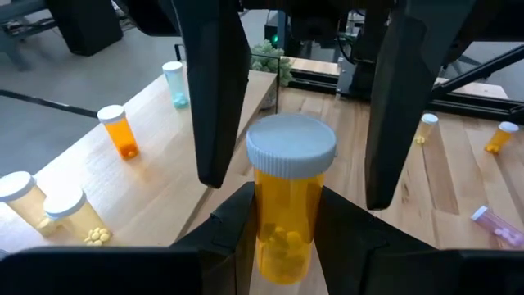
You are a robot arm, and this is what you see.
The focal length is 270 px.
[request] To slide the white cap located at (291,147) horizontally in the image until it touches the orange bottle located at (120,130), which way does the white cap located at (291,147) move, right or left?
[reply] left
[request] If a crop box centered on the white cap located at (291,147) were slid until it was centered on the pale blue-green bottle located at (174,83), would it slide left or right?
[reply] left
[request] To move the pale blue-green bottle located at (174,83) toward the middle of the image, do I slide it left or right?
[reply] right
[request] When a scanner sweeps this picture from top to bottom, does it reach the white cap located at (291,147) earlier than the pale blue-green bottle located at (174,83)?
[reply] no
